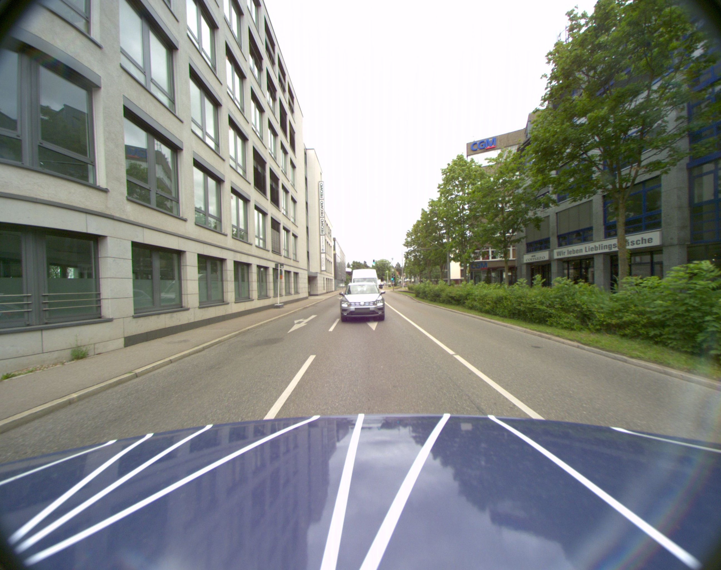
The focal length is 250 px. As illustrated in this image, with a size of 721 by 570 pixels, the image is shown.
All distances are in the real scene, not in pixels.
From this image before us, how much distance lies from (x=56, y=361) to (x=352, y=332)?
7042mm

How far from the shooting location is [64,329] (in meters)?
5.45

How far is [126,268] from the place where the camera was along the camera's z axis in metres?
6.59

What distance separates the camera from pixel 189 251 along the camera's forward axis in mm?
8945

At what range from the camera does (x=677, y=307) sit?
4.54 meters

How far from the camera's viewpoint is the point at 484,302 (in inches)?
451

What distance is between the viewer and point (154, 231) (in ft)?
24.7

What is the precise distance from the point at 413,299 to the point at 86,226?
23.4 meters

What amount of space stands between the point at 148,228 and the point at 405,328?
8.57 meters

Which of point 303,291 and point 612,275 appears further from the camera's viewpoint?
point 303,291

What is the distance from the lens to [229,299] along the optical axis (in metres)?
11.6

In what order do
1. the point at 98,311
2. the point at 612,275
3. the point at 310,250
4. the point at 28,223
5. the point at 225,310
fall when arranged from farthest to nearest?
the point at 310,250, the point at 612,275, the point at 225,310, the point at 98,311, the point at 28,223

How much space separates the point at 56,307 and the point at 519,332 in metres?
11.8

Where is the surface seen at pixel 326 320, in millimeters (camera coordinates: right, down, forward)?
(-1689, 1551, 12110)

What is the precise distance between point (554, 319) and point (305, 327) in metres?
8.45

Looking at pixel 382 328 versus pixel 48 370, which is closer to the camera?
pixel 48 370

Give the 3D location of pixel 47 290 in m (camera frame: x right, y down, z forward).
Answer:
(-6.53, 0.05, 5.25)

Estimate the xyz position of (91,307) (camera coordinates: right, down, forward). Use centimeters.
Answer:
(-636, 45, 596)

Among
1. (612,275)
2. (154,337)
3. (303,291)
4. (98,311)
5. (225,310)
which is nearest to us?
(98,311)

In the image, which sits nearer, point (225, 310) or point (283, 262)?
point (225, 310)

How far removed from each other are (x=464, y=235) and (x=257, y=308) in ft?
72.2

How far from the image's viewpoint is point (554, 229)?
20097 millimetres

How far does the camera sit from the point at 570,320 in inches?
277
